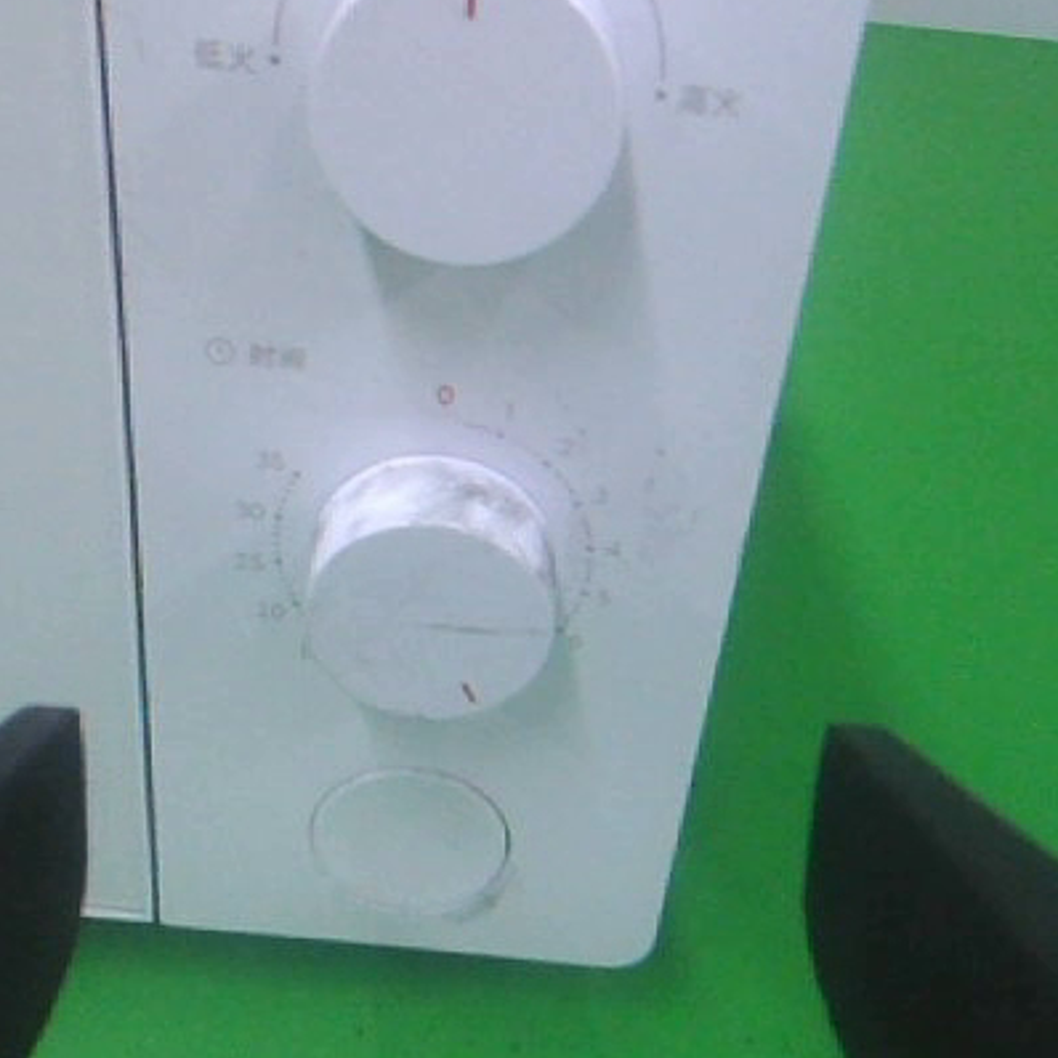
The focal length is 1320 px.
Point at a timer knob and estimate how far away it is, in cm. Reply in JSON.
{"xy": [437, 586], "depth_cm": 18.8}
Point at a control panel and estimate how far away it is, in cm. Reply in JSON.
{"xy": [493, 354], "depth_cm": 18.6}
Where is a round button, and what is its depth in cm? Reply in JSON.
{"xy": [400, 838], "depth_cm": 23.8}
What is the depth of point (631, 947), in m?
0.253
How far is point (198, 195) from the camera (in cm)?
17.7
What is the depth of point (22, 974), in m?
0.099
